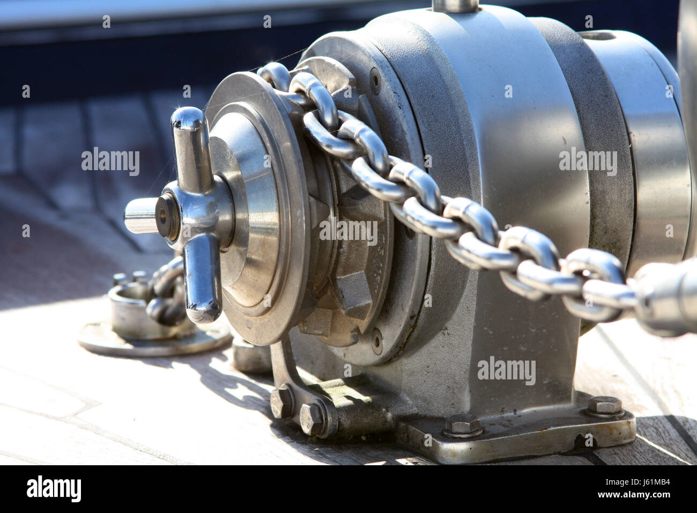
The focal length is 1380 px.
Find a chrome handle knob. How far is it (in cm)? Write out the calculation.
Pixel: (191, 215)
Opposite edges: (183, 107), (201, 322)
Size in the image = sqrt((201 - 183)^2 + (322 - 107)^2) = 216 px
Actual size: about 14.0 cm
Distance from the camera = focal length * actual size / size in the image = 1380 * 14.0 / 216 = 89.4 cm
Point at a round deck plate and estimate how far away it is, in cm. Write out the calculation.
Pixel: (150, 347)
Opposite edges: (77, 342), (229, 342)
Size in the image = 229 - 77 = 152 px
Actual size: about 12.1 cm
Distance from the camera = focal length * actual size / size in the image = 1380 * 12.1 / 152 = 109.9 cm
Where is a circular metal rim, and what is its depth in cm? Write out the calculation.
Pixel: (287, 202)
Opposite edges: (258, 76), (281, 336)
Size in the image = sqrt((281 - 258)^2 + (336 - 76)^2) = 261 px
Actual size: about 16.7 cm
Distance from the camera = focal length * actual size / size in the image = 1380 * 16.7 / 261 = 88.3 cm
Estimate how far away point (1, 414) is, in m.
0.957
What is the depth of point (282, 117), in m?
0.879
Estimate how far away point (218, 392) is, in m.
1.006
